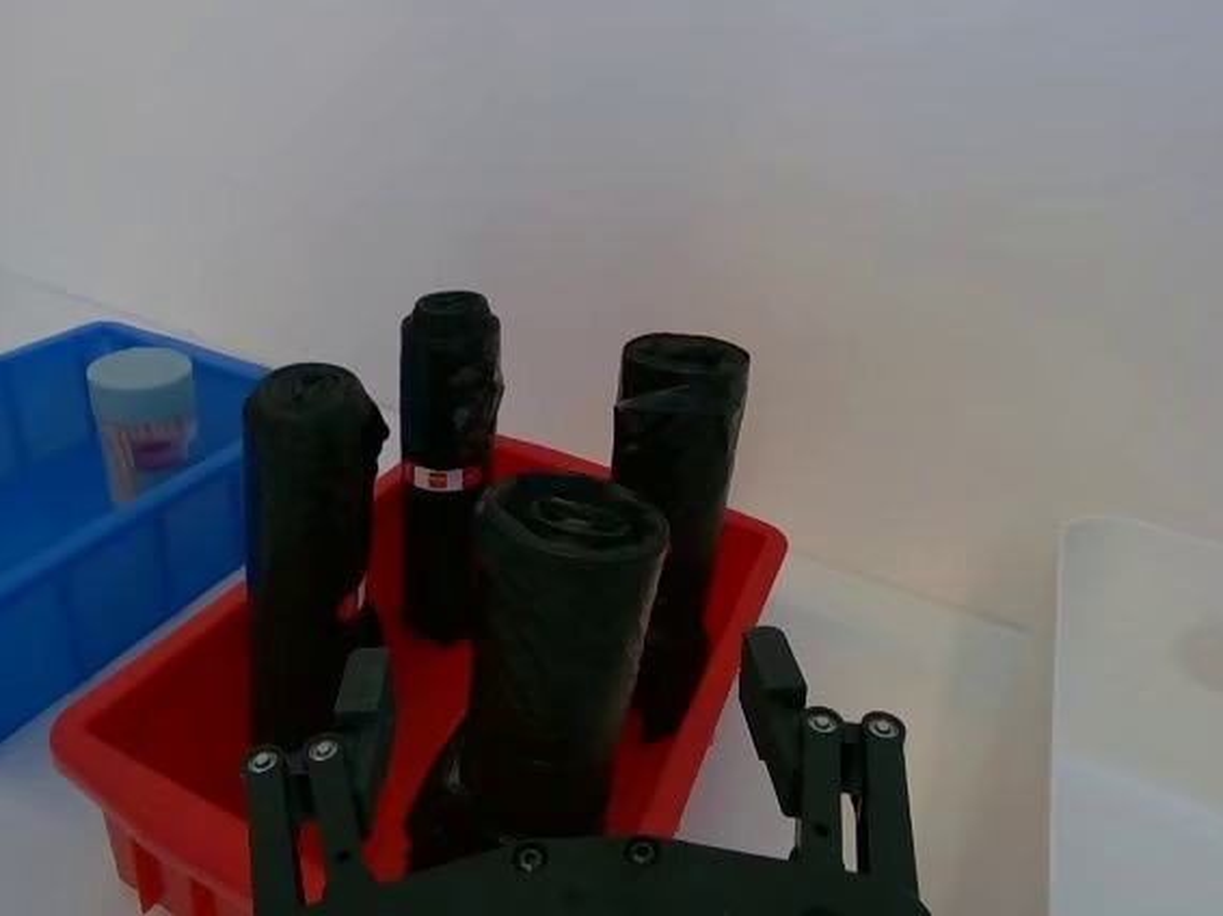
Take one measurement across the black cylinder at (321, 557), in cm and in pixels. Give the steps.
True size ≈ 3.6 cm
Endpoints: (249, 557), (366, 557)
Size in pixels = 366 - 249 = 117 px
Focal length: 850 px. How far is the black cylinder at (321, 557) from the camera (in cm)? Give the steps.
Distance from the camera = focal length × true size / size in pixels = 850 × 3.6 / 117 = 26.2 cm
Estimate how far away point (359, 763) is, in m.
0.148
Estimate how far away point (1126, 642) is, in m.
0.337
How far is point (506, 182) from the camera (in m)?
0.491
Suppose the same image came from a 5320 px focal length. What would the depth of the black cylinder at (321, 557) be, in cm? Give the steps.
Distance from the camera = focal length × true size / size in pixels = 5320 × 3.6 / 117 = 163.7 cm
